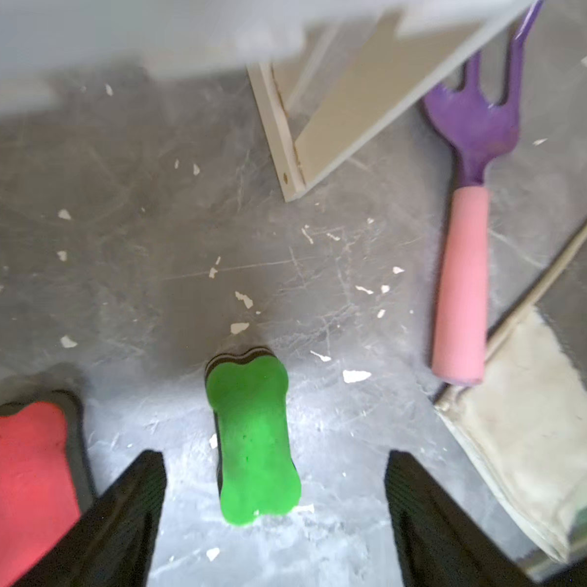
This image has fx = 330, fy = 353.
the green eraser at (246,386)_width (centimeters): 3.2
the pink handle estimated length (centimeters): 10.3
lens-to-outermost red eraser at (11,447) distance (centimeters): 13.4
